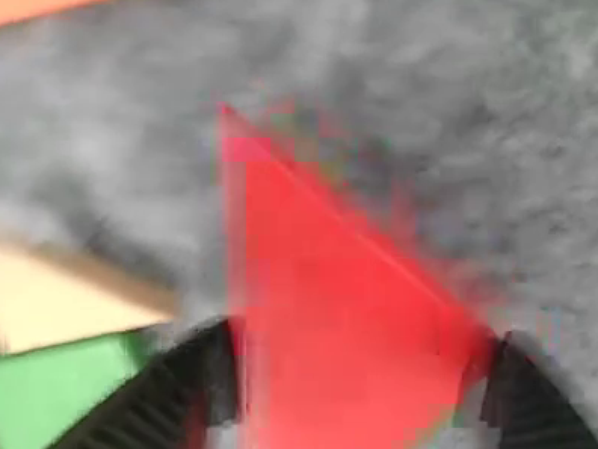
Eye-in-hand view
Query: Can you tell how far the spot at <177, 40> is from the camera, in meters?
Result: Roughly 0.111m from the viewpoint.
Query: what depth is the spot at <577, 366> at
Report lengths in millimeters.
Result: 138mm.
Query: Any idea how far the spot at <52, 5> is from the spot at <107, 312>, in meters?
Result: Close to 0.056m.
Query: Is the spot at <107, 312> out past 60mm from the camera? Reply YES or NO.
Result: YES
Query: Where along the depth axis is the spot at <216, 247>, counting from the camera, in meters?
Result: It's roughly 0.129m from the lens.
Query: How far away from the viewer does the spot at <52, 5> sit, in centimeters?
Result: Around 10.4cm.
